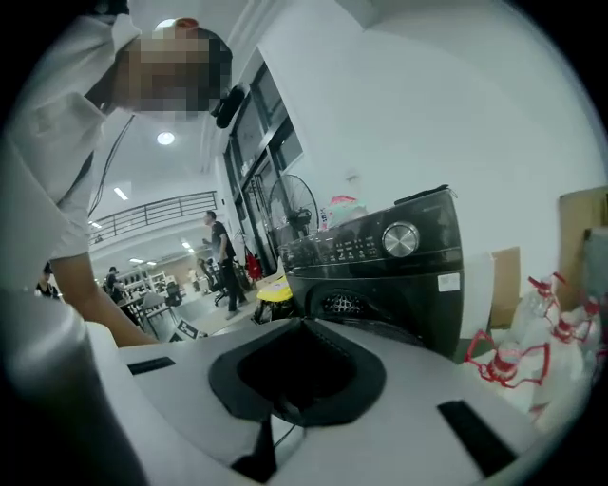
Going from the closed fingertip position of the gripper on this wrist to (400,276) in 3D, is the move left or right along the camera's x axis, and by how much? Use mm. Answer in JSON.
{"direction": "right", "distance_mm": 195}

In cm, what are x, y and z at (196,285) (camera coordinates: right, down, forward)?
(-370.2, 128.7, 402.7)

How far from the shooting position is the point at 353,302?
37.9 cm

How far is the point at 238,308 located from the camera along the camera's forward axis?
7.237ft

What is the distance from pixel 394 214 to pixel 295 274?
426 mm

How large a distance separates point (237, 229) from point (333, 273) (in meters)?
4.241

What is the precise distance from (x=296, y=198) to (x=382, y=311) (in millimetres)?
2014

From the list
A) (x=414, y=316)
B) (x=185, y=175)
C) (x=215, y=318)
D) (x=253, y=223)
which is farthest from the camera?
(x=185, y=175)

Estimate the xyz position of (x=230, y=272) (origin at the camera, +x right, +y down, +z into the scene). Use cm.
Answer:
(-125.8, 43.0, 217.5)

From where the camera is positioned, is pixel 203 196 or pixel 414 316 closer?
pixel 414 316

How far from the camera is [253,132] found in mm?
2576

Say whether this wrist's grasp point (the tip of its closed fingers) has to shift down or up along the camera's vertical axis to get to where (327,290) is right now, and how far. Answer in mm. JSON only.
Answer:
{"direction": "down", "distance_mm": 88}

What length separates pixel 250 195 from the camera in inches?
126.33

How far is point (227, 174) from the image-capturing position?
13.119 feet

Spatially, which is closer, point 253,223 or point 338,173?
point 338,173

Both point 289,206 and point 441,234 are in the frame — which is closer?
point 441,234

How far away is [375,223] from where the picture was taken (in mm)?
277

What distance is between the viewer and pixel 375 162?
90.5cm

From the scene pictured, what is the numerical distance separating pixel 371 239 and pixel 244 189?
3.724 meters

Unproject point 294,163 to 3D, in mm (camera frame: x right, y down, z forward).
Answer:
(-197, -1220, 1944)

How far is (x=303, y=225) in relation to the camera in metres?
1.351

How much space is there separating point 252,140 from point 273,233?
2.218 metres

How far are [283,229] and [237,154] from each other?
2799 millimetres

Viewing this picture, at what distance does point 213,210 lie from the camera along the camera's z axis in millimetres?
4465

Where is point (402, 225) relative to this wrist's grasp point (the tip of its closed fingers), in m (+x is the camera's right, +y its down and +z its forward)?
(0.180, -0.092, 0.129)

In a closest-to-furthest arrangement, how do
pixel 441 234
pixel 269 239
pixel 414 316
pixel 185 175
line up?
pixel 441 234
pixel 414 316
pixel 269 239
pixel 185 175

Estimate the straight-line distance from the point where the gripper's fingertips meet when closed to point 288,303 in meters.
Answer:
0.835
